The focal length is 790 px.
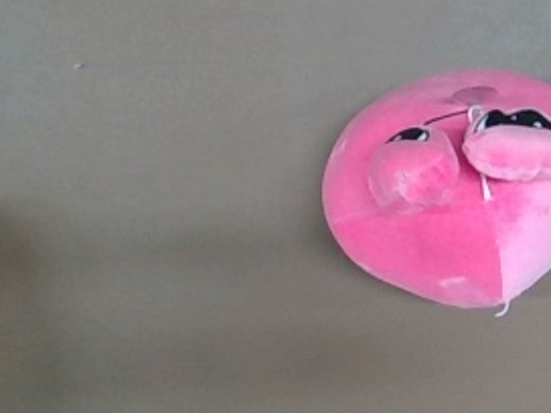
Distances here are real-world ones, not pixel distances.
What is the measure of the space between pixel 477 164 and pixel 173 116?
283 mm

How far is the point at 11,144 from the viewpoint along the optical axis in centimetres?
64.8

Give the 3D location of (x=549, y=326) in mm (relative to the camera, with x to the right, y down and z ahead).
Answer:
(209, 92, 572)

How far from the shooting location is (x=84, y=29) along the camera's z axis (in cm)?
62.3

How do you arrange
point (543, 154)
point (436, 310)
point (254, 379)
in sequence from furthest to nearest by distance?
point (254, 379) > point (436, 310) > point (543, 154)

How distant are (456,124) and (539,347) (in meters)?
0.23

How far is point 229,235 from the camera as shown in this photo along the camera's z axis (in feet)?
2.03

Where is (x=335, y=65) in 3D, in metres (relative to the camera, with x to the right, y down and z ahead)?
(0.045, -0.103, 0.584)

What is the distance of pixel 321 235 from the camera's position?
0.60 meters

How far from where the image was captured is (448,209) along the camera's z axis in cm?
43.3

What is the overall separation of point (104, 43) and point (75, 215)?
134 millimetres

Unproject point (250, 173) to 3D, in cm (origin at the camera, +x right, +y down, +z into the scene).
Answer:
(-1.7, -2.5, 60.9)

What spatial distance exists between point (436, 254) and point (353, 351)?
18.0cm

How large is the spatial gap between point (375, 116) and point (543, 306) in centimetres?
20.9

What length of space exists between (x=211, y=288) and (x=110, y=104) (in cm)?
15.9

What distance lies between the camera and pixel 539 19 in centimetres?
54.6

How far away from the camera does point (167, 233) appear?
63.0cm

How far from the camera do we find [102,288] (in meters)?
0.65

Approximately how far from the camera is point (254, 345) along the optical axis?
0.63 meters

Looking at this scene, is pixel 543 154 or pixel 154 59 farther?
pixel 154 59

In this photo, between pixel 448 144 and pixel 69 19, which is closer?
pixel 448 144

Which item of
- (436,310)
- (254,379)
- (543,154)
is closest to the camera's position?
(543,154)

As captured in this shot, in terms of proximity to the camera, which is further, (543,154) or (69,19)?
(69,19)
